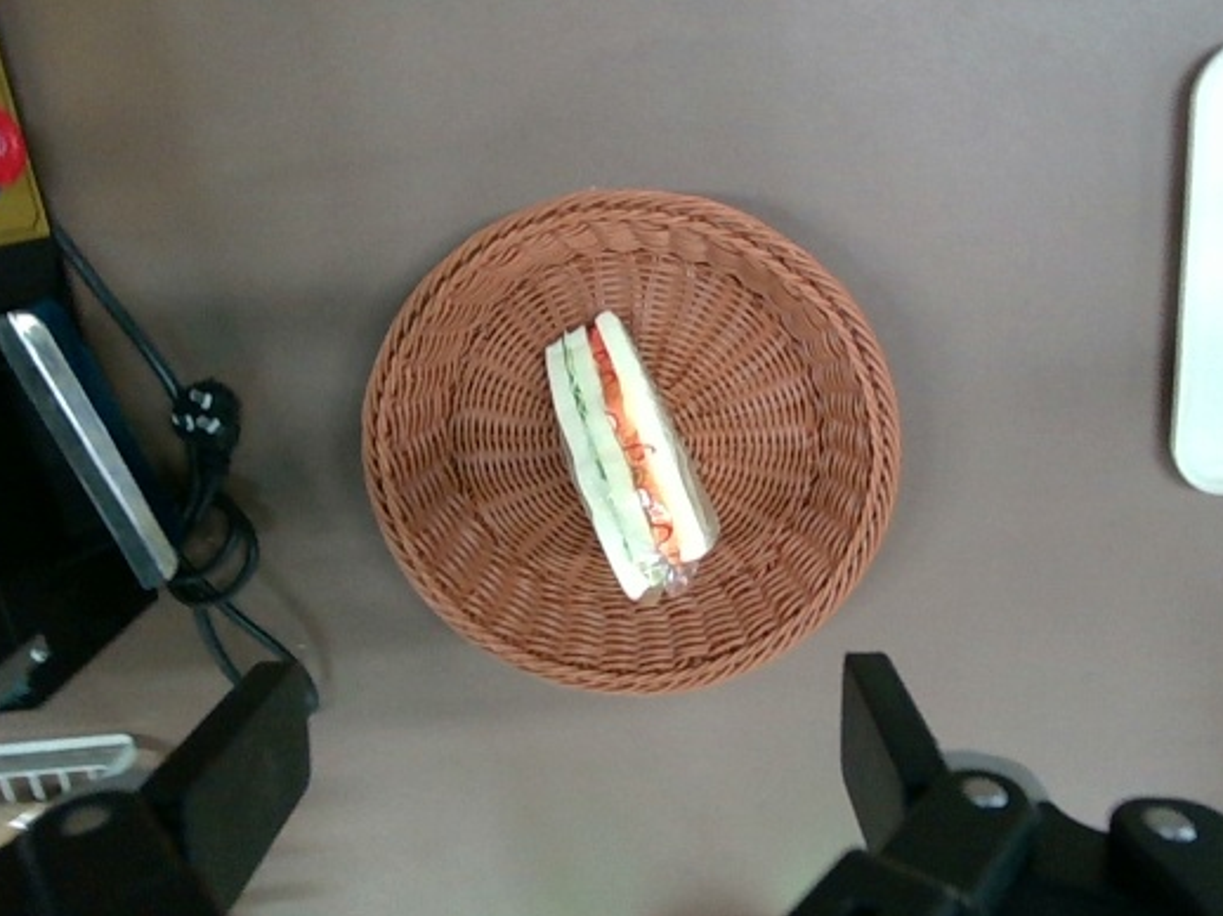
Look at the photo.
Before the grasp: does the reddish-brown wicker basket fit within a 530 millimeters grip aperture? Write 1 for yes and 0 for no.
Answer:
1
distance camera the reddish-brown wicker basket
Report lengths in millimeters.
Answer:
527
